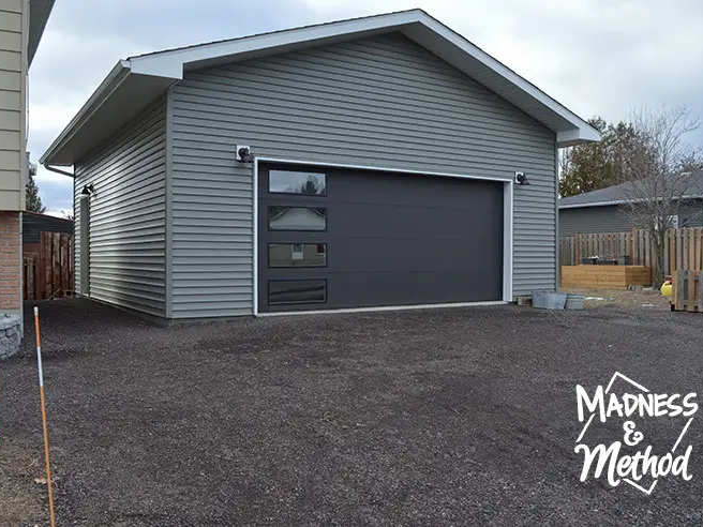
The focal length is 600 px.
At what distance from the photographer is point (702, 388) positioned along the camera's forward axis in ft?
17.4

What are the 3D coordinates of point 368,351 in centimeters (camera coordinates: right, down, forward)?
(18, 95, 646)

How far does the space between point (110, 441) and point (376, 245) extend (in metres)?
6.70

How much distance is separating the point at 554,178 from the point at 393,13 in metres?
4.78

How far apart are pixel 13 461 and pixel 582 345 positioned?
5.86m

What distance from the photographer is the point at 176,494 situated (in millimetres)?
3017

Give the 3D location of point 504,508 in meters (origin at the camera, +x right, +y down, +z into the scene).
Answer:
(0.77, 1.23, 3.05)

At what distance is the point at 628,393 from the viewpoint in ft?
16.6

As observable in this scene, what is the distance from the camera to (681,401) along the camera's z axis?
4.89 m

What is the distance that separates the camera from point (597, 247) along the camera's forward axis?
1880 centimetres

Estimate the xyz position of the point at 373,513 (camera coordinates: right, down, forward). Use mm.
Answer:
(106, 1218, 2934)

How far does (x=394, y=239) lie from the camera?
399 inches

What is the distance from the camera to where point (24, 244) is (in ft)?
54.4

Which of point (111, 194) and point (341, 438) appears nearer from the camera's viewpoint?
point (341, 438)

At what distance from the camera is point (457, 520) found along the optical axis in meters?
2.90

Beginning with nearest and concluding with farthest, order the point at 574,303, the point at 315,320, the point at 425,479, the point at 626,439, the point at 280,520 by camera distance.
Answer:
1. the point at 280,520
2. the point at 425,479
3. the point at 626,439
4. the point at 315,320
5. the point at 574,303

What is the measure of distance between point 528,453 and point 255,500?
1.75 metres

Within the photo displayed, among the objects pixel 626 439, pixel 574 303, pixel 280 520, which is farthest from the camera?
pixel 574 303

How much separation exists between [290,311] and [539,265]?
5263 mm

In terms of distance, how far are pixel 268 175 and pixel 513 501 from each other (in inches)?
265

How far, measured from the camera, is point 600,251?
18649mm

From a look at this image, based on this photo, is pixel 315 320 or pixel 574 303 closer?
pixel 315 320

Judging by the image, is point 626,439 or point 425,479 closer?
point 425,479
